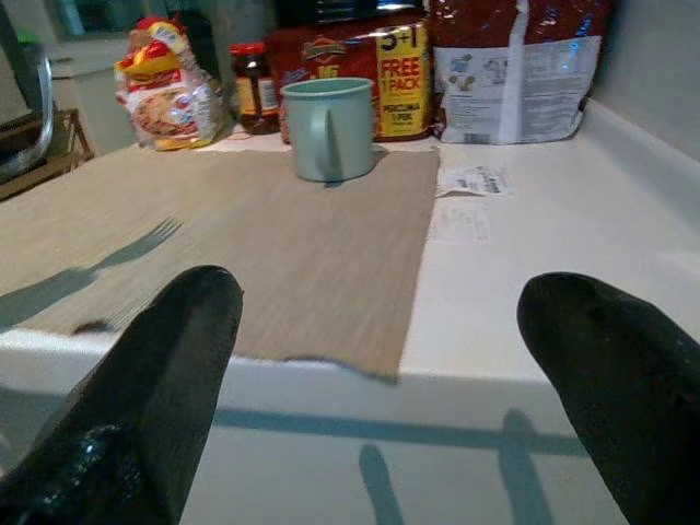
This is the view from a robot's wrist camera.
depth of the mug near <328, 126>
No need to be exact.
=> Approx. 38 cm.
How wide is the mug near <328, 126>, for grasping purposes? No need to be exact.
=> Approx. 8 cm.
